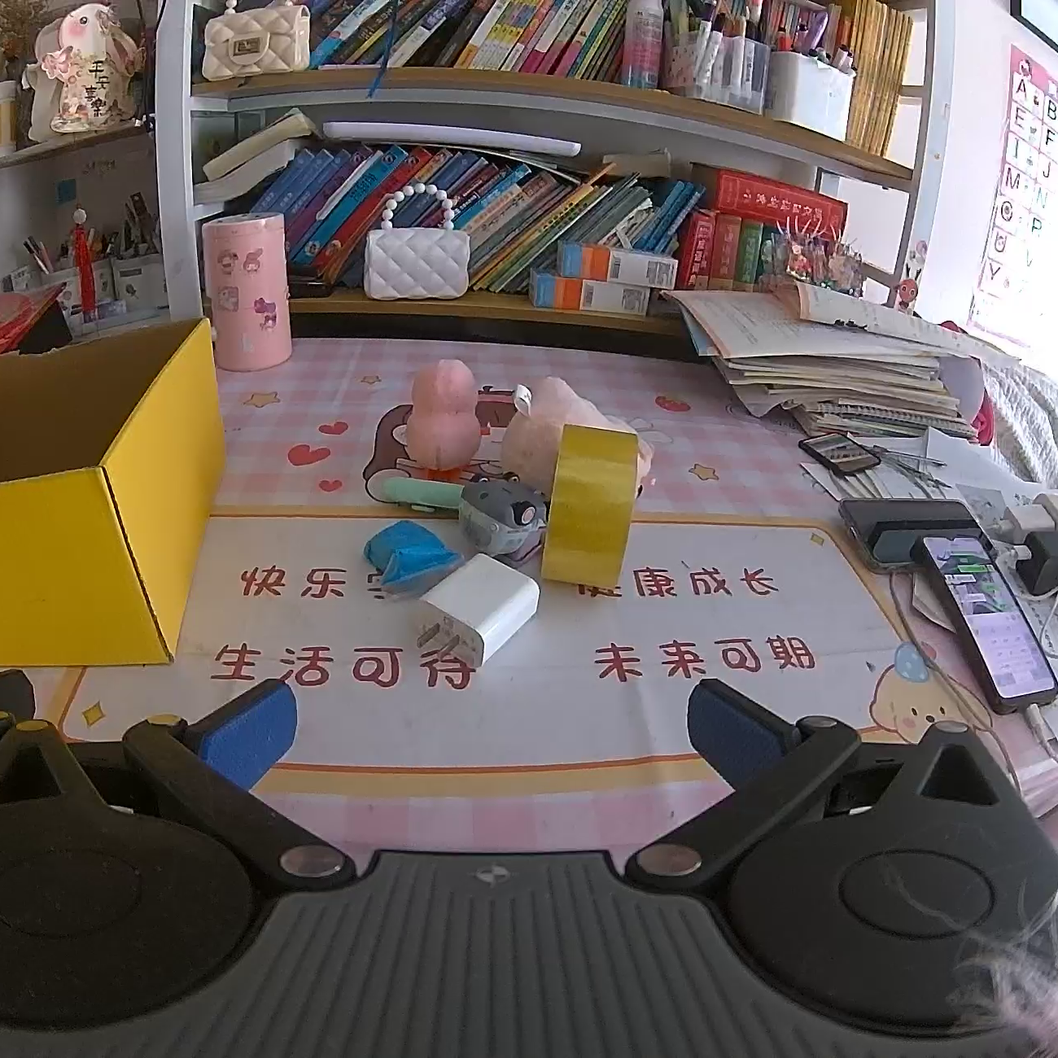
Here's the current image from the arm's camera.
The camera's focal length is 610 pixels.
### If the image's left-right axis were reversed, which side of the green stick at (x=422, y=493) would the phone at (x=988, y=619) be on: right or left?
left

### Does moving the phone at (x=988, y=619) to the image centre require increasing its x-coordinate?
no

